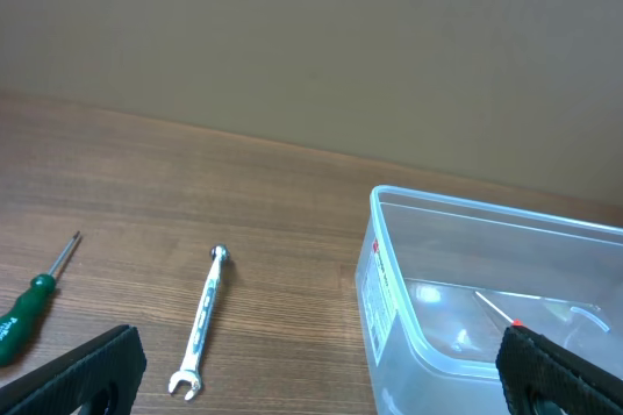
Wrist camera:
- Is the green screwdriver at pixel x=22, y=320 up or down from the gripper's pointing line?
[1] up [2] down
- [2] down
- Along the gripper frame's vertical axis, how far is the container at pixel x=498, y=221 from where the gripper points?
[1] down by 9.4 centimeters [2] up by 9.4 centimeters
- [1] down by 9.4 centimeters
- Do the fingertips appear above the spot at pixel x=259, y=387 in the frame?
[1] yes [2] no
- [1] yes
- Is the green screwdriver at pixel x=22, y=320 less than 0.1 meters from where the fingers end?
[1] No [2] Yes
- [1] No
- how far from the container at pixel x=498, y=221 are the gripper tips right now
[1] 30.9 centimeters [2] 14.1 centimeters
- [1] 30.9 centimeters
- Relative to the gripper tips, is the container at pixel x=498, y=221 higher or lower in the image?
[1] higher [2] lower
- [1] higher
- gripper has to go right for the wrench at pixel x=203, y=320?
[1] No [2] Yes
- [1] No
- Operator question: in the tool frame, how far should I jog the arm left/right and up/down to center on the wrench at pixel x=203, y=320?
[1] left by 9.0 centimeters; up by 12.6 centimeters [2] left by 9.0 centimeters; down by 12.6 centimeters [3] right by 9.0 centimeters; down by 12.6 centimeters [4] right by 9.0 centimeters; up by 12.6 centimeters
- [2] left by 9.0 centimeters; down by 12.6 centimeters
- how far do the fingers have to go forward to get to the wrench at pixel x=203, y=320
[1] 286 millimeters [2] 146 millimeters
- [2] 146 millimeters
